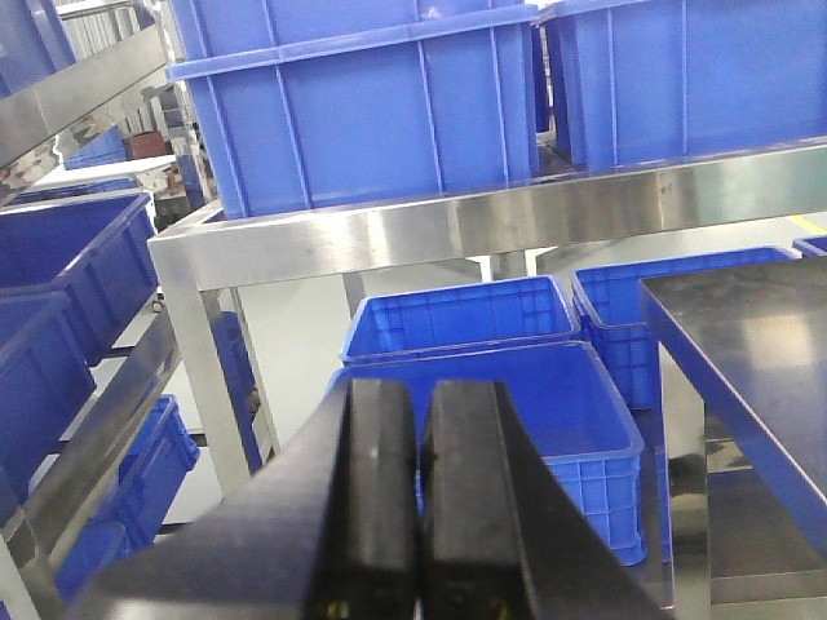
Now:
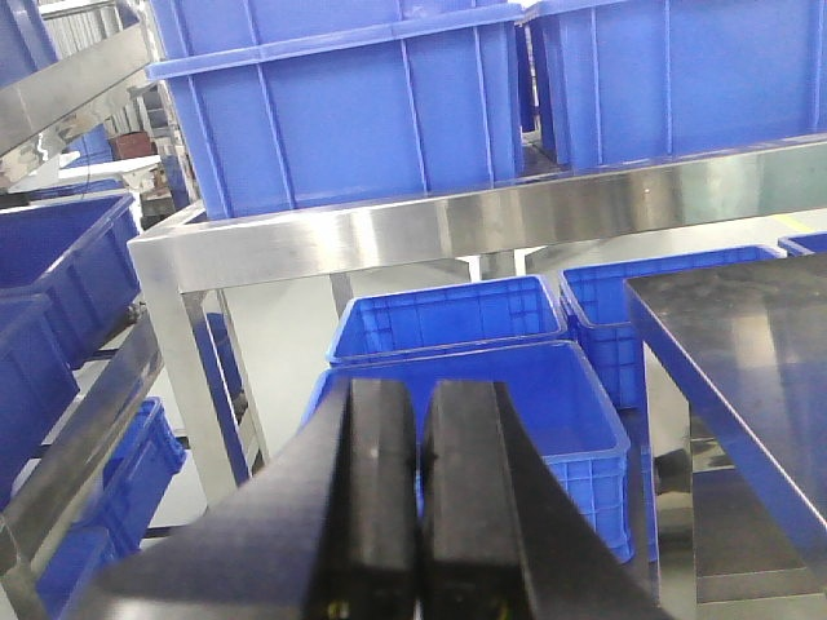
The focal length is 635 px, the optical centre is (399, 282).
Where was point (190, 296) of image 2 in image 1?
[208, 294]
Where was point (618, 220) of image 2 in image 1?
[631, 220]
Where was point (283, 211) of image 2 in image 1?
[300, 210]
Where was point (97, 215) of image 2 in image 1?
[114, 214]
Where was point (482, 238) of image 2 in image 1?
[494, 238]
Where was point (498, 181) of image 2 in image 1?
[513, 181]
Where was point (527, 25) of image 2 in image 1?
[543, 25]
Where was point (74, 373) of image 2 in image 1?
[91, 370]
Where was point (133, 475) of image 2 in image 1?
[148, 472]
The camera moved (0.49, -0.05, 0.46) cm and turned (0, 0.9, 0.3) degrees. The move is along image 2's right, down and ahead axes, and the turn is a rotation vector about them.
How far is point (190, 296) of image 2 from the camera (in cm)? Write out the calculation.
Match in image 1: (208, 294)
Lens distortion: small
Corrected for the turn = (208, 294) rotated by (0, -0.9, -0.3) degrees = (197, 295)
Shift in x = 197 - 190 = 7 px, too small to triangulate
Estimated depth ≈ 63.8 cm
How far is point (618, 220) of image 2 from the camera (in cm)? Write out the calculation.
Match in image 1: (631, 220)
Lens distortion: small
Corrected for the turn = (631, 220) rotated by (0, -0.9, -0.3) degrees = (619, 219)
Shift in x = 619 - 618 = 1 px, too small to triangulate
Estimated depth ≈ 57.2 cm
